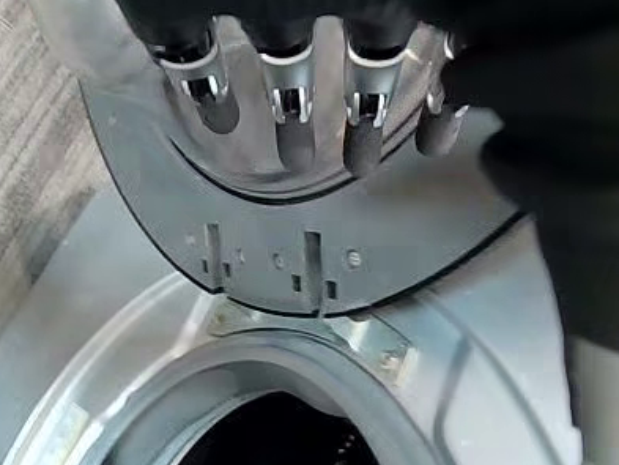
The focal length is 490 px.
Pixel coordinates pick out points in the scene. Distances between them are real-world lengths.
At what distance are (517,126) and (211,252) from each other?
248 mm

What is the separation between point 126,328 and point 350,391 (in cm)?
22.4

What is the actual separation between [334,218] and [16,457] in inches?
13.58

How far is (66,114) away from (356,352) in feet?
1.56

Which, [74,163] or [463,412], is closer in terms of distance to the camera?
[463,412]

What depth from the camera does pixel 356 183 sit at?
8.98 inches

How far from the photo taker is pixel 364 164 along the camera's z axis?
16.4cm

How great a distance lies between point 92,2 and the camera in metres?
0.19

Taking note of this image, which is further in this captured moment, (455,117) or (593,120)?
(455,117)

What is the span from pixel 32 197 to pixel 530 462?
551 millimetres

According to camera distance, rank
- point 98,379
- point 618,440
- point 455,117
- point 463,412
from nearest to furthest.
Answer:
point 618,440 < point 455,117 < point 463,412 < point 98,379

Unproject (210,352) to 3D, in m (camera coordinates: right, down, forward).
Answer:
(-0.071, 0.086, 0.351)

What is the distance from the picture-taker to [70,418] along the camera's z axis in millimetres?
392

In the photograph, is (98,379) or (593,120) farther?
(98,379)

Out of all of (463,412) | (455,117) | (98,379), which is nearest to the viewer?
(455,117)

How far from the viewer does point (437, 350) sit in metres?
0.24

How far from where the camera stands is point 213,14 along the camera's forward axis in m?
0.09

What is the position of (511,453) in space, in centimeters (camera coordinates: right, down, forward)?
(8.6, 9.4, 20.4)

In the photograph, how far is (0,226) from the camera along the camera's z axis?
0.54m

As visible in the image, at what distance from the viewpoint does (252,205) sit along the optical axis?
0.28m

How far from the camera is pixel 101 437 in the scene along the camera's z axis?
38.2 cm

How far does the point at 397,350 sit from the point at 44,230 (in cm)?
47.2

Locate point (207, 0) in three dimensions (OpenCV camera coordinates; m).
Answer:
(-0.018, -0.041, 0.090)
